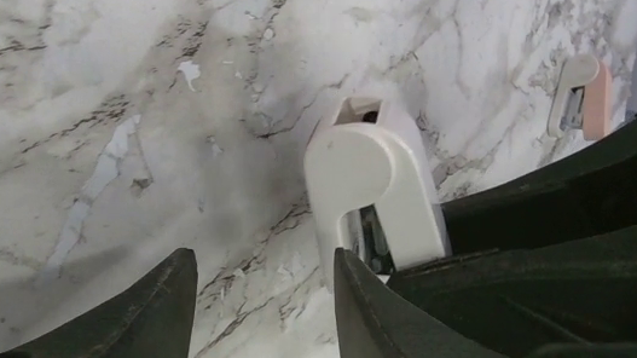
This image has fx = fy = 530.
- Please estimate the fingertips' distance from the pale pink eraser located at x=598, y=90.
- 36.6 centimetres
